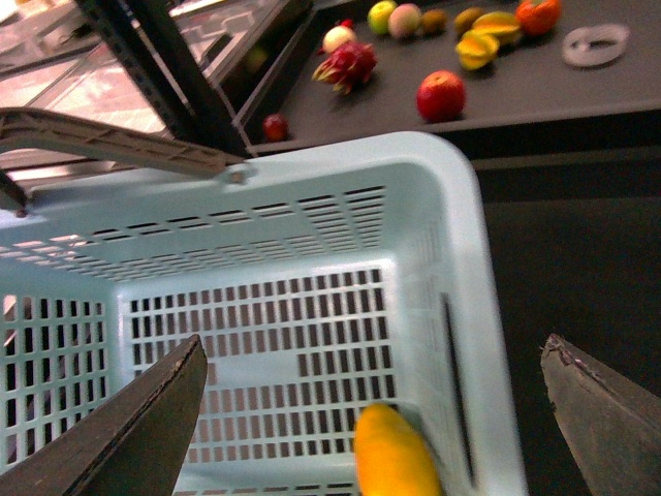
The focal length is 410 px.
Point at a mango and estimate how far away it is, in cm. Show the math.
Pixel: (392, 457)
Opposite edges: (354, 449), (428, 449)
Span in pixels = 428 - 354 = 74 px
Physical span ~ 5.8 cm
Depth = focal length * physical span / span in pixels = 410 * 5.8 / 74 = 32.1 cm
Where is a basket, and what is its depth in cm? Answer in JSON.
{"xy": [310, 176], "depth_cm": 21.5}
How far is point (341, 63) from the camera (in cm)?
98.5
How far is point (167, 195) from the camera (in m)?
0.224
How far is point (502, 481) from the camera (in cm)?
17.7
